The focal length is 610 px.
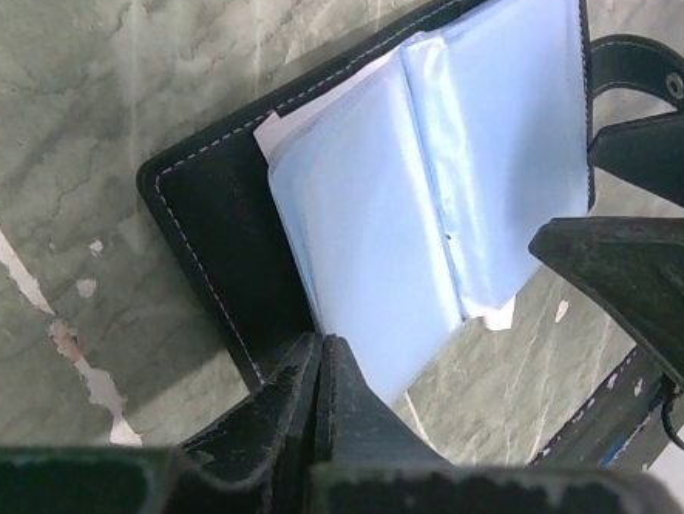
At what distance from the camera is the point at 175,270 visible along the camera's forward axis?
5.45 inches

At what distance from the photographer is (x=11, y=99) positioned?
0.356 feet

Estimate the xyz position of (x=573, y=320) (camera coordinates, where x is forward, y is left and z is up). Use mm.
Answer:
(274, -106, -29)

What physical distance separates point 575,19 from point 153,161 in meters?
0.147

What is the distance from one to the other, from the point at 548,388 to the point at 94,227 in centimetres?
22.2

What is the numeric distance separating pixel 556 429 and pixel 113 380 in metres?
0.233

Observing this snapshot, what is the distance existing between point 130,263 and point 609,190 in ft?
0.683

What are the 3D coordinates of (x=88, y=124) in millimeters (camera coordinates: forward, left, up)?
(118, 49, 26)

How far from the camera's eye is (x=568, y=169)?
0.706 ft

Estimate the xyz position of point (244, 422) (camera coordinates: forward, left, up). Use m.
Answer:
(0.089, 0.014, -0.025)

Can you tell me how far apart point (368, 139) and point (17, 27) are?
0.262 ft

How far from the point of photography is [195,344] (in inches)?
5.81

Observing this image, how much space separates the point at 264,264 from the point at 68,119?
53 mm

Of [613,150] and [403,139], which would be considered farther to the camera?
[613,150]

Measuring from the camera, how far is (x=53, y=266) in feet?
0.397

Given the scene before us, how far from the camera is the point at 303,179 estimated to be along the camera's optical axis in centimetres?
14.0

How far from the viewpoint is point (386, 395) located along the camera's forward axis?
18.3cm

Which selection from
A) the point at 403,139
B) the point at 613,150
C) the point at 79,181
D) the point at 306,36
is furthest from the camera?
the point at 613,150

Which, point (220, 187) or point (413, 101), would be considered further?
point (413, 101)

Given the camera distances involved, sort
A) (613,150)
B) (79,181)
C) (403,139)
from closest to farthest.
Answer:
(79,181), (403,139), (613,150)

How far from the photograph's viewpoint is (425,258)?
18.1cm

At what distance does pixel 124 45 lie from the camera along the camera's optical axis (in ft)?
0.388

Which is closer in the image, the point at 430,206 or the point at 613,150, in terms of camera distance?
the point at 430,206
